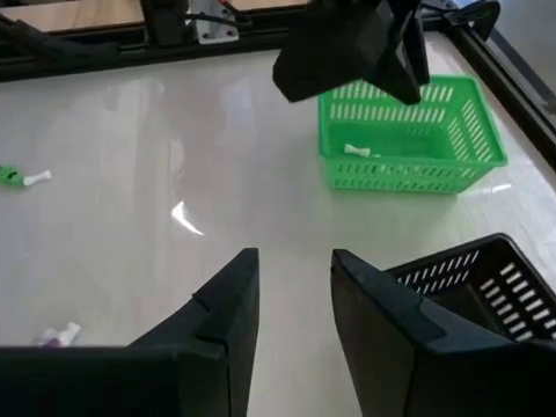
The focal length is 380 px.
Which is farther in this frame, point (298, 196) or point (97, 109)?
point (97, 109)

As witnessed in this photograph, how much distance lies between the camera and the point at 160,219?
335mm

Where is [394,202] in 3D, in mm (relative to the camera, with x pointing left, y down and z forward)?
(-106, -6, 347)

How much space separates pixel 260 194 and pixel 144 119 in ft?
0.544

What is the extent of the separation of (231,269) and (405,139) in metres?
0.347

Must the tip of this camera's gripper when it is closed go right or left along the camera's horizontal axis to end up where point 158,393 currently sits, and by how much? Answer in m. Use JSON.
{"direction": "left", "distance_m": 0.019}

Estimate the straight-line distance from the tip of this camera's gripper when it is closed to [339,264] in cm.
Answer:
1.5

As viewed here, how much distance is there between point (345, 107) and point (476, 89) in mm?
120

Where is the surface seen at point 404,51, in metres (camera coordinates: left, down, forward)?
(-0.086, -0.106, 0.255)

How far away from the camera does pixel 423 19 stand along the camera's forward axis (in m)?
0.496

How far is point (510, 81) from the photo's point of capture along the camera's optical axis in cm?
42.4

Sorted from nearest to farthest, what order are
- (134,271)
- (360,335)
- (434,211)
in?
(360,335) < (134,271) < (434,211)

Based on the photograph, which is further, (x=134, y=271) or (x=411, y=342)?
(x=134, y=271)

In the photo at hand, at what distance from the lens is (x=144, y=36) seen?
0.475 m

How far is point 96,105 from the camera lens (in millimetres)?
423

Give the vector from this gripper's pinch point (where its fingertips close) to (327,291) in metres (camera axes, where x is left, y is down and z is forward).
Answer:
(-0.031, 0.048, 0.189)

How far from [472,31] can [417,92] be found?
0.280m

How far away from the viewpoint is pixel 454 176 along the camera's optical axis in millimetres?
323

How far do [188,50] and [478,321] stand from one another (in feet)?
1.393

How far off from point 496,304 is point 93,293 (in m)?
0.308

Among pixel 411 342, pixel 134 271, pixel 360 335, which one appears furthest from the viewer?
pixel 134 271

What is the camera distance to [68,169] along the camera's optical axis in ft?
1.206

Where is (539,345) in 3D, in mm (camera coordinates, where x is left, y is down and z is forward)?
(-28, 15, 41)

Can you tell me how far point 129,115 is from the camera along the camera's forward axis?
0.414 metres

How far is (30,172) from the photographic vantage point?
14.43 inches

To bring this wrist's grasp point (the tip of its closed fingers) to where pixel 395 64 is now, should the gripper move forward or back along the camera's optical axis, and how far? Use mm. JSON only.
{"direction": "forward", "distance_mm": 143}

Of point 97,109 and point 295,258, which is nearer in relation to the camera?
point 295,258
